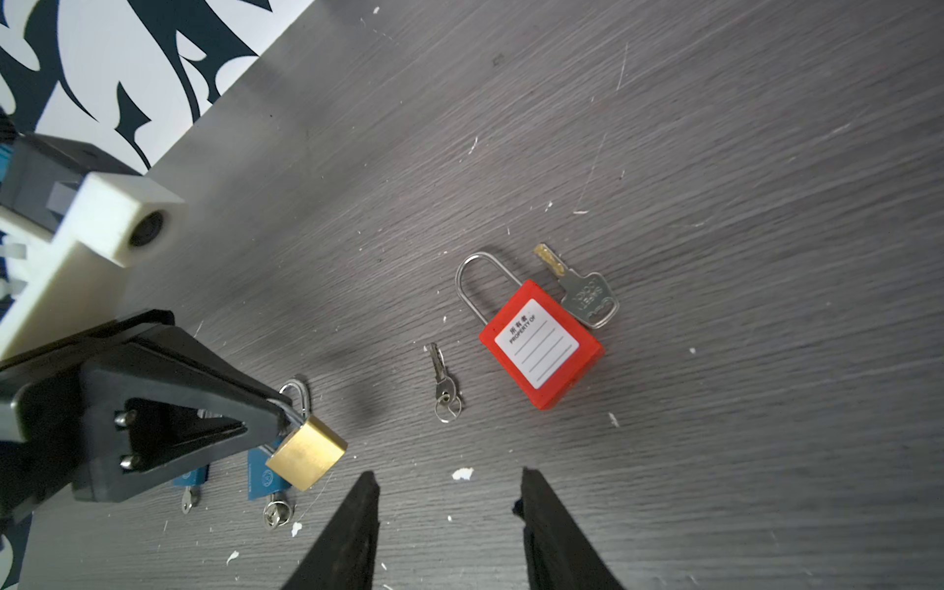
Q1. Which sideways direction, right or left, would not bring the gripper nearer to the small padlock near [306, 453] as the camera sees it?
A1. Right

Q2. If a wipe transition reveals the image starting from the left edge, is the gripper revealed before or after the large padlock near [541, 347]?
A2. Before

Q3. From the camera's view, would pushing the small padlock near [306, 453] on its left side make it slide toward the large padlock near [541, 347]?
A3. Yes

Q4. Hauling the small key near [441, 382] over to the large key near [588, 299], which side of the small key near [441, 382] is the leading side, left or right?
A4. Right

